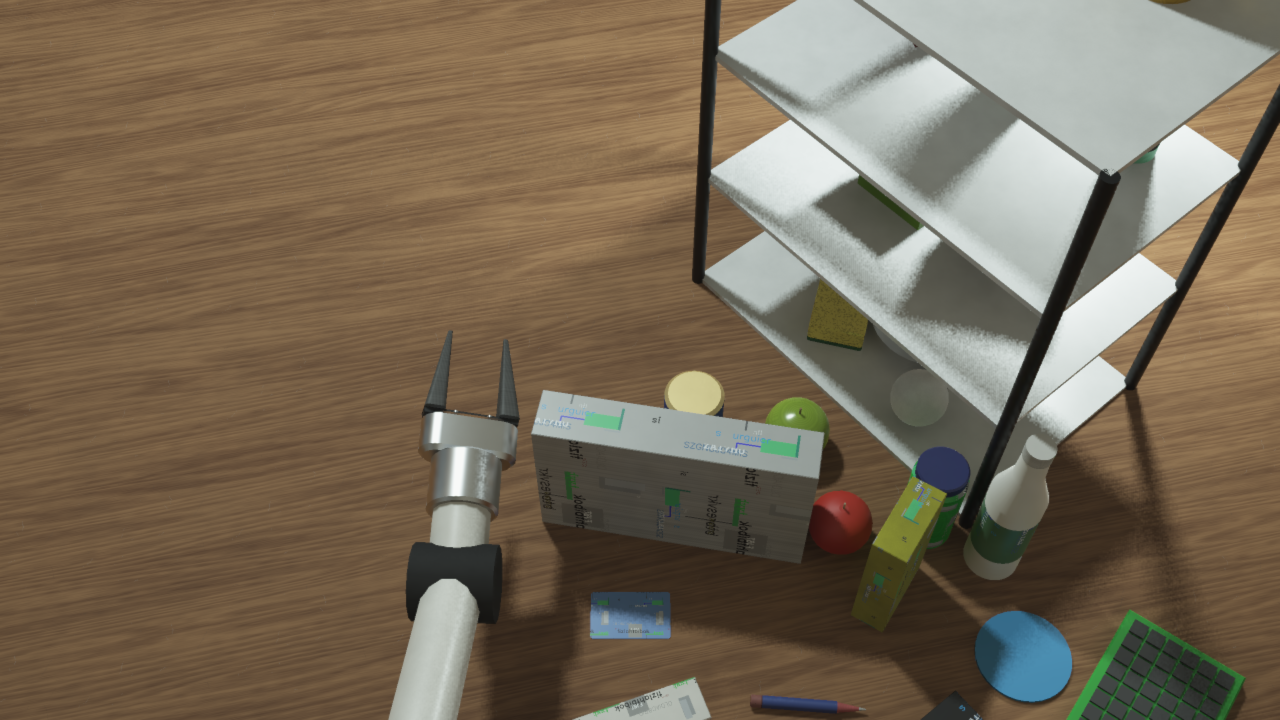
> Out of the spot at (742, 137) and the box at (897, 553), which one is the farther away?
Between the spot at (742, 137) and the box at (897, 553), the greater distance from the camera belongs to the spot at (742, 137).
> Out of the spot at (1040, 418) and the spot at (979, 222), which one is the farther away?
Between the spot at (1040, 418) and the spot at (979, 222), the greater distance from the camera belongs to the spot at (1040, 418).
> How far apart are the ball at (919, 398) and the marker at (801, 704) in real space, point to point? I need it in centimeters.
Measured in 3D, the distance from the ball at (919, 398) to the marker at (801, 704) is 38 cm.
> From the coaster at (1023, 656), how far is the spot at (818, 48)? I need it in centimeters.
A straight line from the coaster at (1023, 656) to the spot at (818, 48) would be 67 cm long.
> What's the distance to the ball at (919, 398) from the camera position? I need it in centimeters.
In this image, the depth of the ball at (919, 398) is roughly 152 cm.
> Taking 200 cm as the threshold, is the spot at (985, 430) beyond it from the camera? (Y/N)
N
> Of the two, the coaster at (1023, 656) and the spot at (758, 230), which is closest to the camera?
The nearer to the camera, of the coaster at (1023, 656) and the spot at (758, 230), is the coaster at (1023, 656).
